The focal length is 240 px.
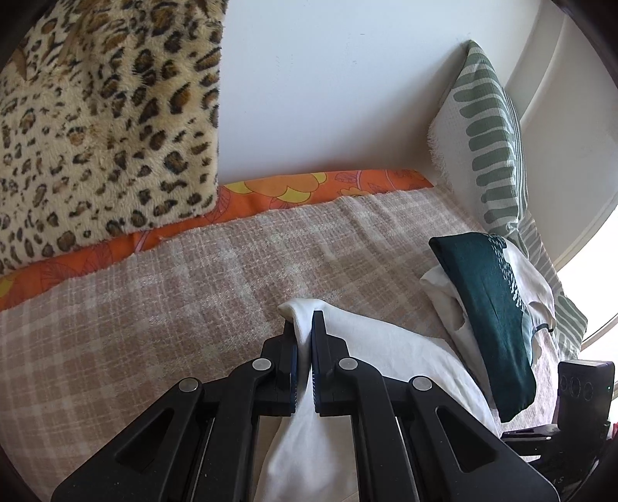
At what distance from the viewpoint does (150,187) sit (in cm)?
17.9

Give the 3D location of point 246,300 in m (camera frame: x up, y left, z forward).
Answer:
(-0.037, 0.048, 0.190)

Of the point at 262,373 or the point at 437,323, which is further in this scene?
the point at 437,323

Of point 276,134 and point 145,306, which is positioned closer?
point 145,306

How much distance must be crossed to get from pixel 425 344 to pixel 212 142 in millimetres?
276

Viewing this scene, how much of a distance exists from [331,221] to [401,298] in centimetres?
12.1

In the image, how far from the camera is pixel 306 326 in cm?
10.5

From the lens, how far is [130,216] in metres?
0.179

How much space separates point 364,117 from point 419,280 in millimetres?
331

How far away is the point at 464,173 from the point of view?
0.458 m

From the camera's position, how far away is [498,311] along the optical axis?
0.194m

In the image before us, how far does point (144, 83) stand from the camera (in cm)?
12.1

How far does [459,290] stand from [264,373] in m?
0.217

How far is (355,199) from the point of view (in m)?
0.323

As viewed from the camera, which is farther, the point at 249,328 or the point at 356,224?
the point at 356,224

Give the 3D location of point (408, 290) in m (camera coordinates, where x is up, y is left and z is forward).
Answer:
(-0.039, -0.117, 0.248)

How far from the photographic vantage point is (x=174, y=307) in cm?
16.6

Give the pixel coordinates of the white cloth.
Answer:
[371,348]
